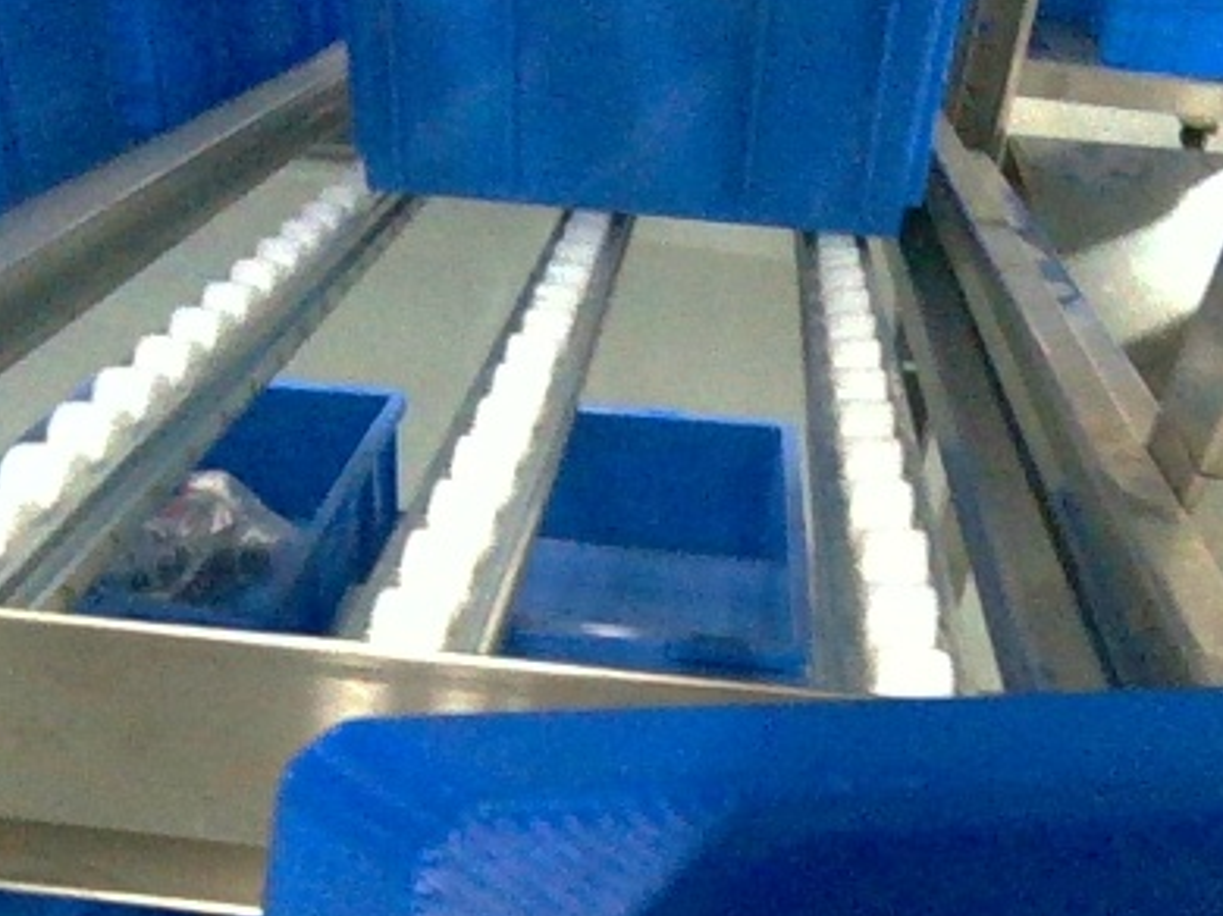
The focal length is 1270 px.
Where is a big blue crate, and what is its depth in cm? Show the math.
Location: (722, 45)
Endpoints: (352, 51), (948, 51)
Size in the image = 948 − 352 = 596 px
True size ≈ 32.1 cm
Distance = focal length × true size / size in the image = 1270 × 32.1 / 596 = 68.4 cm
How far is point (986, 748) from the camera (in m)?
0.069
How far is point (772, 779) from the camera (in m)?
0.067
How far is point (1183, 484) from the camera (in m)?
0.411
